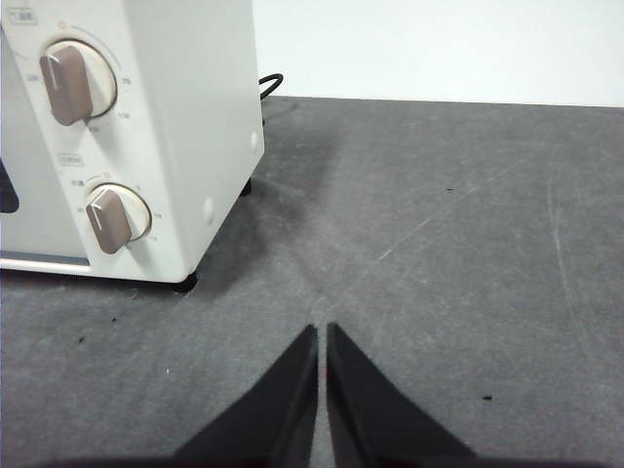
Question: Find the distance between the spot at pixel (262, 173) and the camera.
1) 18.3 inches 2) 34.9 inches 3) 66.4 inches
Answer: 1) 18.3 inches

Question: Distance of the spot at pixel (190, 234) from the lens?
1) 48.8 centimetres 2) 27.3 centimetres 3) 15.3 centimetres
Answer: 2) 27.3 centimetres

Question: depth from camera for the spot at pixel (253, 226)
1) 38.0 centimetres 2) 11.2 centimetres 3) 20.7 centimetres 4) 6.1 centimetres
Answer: 1) 38.0 centimetres

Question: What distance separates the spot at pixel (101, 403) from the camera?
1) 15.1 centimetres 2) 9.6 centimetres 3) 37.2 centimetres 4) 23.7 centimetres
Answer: 4) 23.7 centimetres

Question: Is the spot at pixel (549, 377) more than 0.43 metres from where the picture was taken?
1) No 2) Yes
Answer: 1) No

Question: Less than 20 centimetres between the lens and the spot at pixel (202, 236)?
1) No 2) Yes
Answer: 1) No

